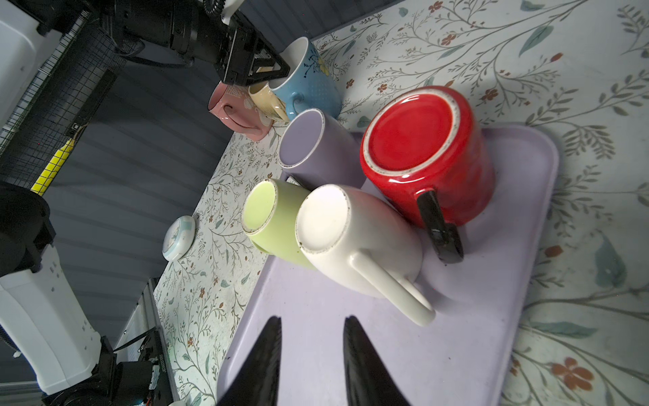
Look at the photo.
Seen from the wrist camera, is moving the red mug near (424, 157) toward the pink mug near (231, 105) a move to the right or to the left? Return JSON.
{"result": "left"}
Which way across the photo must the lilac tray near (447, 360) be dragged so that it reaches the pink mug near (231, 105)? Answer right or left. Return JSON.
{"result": "left"}
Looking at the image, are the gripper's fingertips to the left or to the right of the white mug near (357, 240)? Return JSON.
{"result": "left"}
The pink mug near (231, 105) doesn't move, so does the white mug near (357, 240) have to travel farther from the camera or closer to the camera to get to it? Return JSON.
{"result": "farther"}
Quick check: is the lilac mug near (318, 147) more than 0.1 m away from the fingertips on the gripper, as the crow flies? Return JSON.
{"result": true}
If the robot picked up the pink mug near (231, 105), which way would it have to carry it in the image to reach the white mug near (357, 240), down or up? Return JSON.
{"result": "down"}
